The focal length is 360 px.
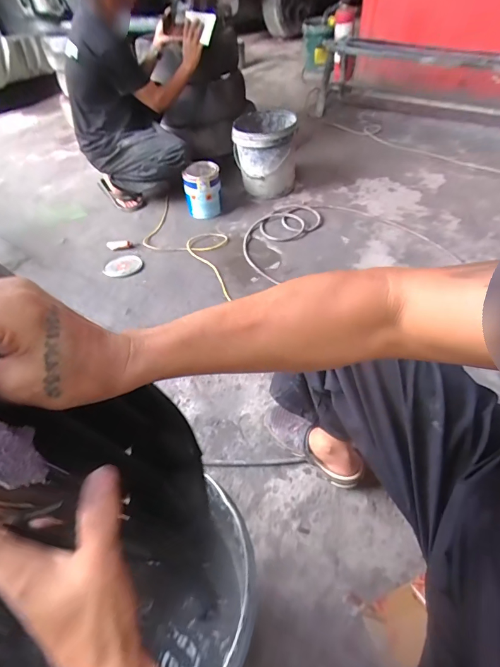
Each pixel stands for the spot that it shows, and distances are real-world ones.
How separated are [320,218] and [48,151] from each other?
1865mm

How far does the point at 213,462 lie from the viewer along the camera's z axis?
2.868 feet

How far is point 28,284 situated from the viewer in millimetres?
231

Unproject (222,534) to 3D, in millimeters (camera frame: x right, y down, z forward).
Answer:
(-42, 308, 561)

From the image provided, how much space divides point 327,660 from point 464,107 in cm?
247.1

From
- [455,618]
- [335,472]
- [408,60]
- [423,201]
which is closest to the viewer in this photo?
[455,618]

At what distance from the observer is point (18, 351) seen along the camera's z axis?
0.219m

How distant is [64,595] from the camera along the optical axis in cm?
24.2

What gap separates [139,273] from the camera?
1415mm

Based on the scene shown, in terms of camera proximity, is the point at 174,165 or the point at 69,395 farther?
the point at 174,165

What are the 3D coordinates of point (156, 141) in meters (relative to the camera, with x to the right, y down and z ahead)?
(-0.404, -0.834, 1.584)

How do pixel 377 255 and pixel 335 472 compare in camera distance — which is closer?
pixel 335 472

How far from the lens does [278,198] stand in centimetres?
172.8

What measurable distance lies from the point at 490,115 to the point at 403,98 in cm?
46.2

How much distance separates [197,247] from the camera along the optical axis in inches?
61.06

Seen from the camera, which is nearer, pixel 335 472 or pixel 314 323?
pixel 314 323

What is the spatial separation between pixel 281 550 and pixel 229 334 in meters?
0.625

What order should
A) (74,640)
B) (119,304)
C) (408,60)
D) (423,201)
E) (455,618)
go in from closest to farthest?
(74,640), (455,618), (119,304), (423,201), (408,60)

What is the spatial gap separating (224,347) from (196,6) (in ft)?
6.398

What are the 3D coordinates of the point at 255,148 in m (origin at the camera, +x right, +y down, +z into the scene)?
(0.026, -0.802, 1.579)

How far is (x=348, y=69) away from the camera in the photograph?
225.4 centimetres

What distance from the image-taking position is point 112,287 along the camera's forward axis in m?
1.356

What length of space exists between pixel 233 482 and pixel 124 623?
614mm
